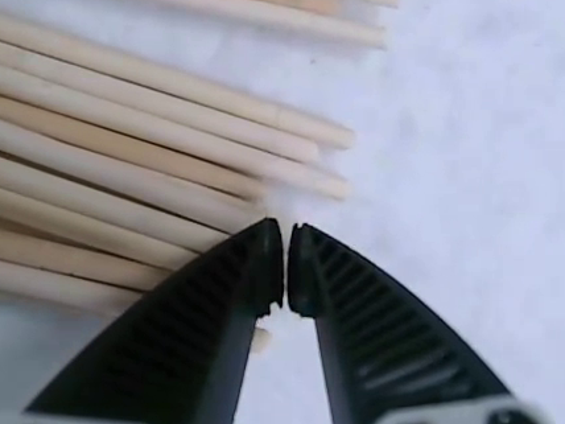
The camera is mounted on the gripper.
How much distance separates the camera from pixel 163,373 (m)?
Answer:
0.096 m, roughly.
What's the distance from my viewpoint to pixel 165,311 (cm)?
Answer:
Around 11.1 cm.
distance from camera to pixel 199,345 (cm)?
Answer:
Approximately 10.3 cm.
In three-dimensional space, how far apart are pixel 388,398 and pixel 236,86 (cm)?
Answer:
Roughly 9.9 cm.
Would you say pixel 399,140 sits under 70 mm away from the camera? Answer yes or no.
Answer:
no
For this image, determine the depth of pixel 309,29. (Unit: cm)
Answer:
It's roughly 16.0 cm from the lens.
